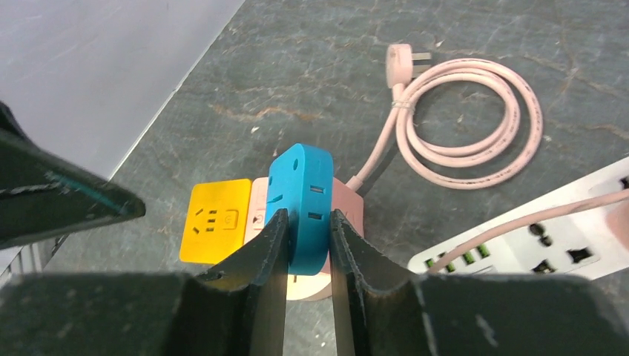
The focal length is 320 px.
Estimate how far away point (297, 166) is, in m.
0.16
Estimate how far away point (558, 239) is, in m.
0.17
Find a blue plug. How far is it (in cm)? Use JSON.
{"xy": [302, 168], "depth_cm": 15.1}
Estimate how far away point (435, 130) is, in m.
0.26
